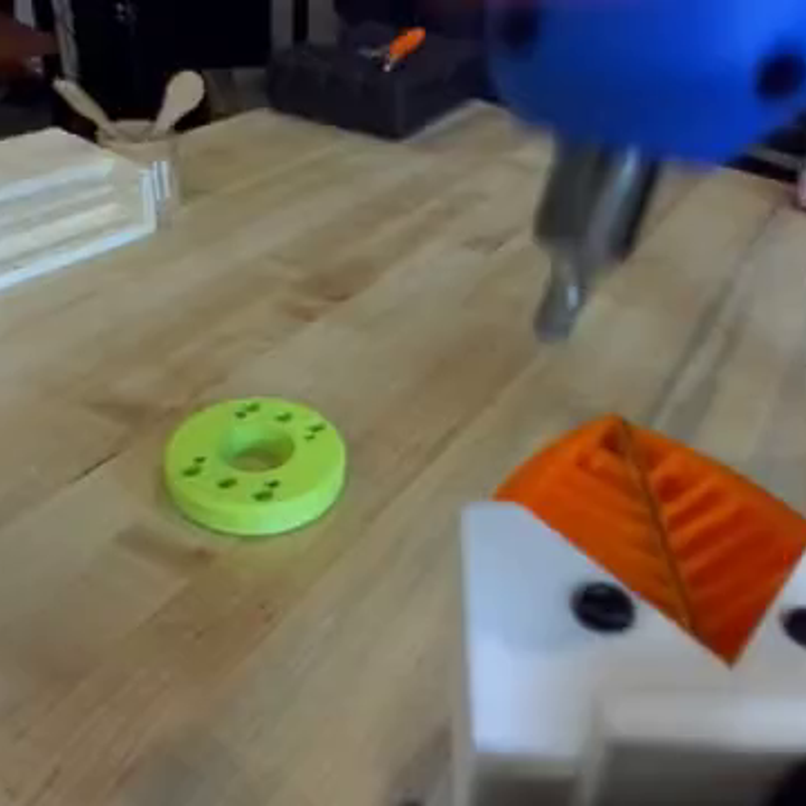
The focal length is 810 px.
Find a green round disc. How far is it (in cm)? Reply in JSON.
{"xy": [254, 469], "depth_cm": 41.5}
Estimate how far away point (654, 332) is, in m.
0.580
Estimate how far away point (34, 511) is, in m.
0.387
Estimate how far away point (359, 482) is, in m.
0.425
